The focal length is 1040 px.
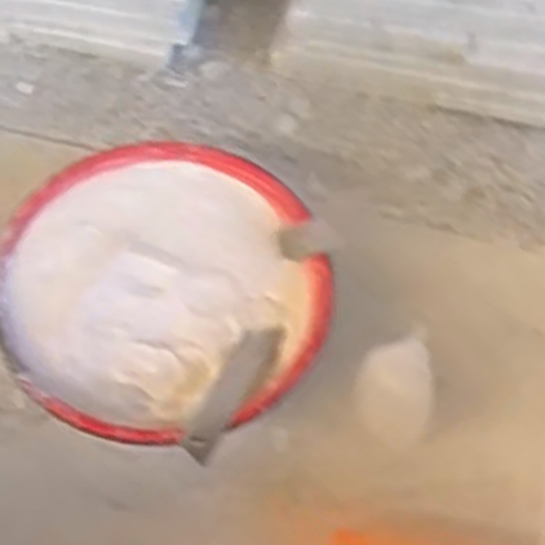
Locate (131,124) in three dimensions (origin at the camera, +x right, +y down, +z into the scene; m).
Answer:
(-0.088, -0.092, 0.640)

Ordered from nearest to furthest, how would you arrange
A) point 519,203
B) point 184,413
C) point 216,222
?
point 184,413 → point 216,222 → point 519,203

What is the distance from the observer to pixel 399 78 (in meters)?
0.627

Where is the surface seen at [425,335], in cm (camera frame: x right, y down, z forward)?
(7.9, 3.3, 54.6)

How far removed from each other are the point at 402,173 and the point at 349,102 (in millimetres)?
62

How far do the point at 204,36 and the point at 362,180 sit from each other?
0.144 meters

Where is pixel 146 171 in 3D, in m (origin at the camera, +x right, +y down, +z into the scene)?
(-0.067, -0.054, 0.549)

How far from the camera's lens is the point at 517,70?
1.983 feet

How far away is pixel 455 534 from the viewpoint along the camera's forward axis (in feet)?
1.617

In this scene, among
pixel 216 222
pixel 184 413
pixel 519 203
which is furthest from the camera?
pixel 519 203

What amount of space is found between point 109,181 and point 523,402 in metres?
0.241

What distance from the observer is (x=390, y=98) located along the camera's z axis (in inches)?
25.38

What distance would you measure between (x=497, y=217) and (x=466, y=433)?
0.150 metres

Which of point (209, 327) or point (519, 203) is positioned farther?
point (519, 203)

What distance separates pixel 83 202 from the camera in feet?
1.786

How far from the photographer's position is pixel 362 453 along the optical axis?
0.529 m

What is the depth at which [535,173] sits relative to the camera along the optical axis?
632 millimetres

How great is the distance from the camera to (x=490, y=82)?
0.609m

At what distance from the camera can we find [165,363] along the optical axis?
513mm

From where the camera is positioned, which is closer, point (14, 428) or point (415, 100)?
point (14, 428)

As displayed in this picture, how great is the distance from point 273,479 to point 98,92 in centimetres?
27.8

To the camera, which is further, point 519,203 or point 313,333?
point 519,203

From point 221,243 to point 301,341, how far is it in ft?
0.241
